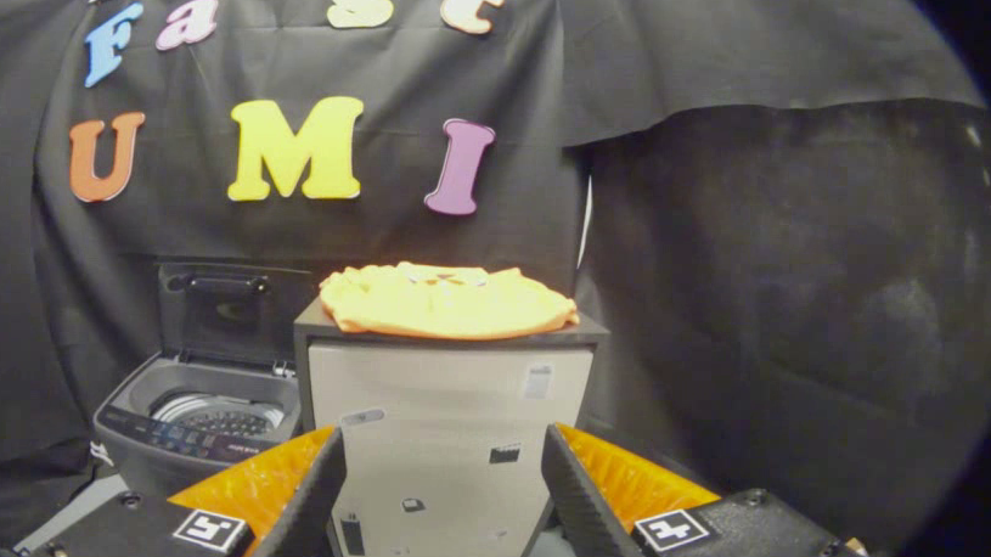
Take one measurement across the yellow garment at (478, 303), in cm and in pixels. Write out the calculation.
Physical size ≈ 31.1 cm
Edge pixels: (320, 293), (576, 310)
Apparent size = √((576 - 320)² + (310 - 293)²) = 257 px
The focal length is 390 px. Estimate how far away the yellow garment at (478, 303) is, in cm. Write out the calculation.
Depth = focal length × physical size / apparent size = 390 × 31.1 / 257 = 47.2 cm
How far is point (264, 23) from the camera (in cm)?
79.5
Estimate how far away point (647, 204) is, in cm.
77.1
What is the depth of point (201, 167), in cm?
87.8
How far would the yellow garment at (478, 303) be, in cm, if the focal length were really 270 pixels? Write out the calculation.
Depth = focal length × physical size / apparent size = 270 × 31.1 / 257 = 32.7 cm
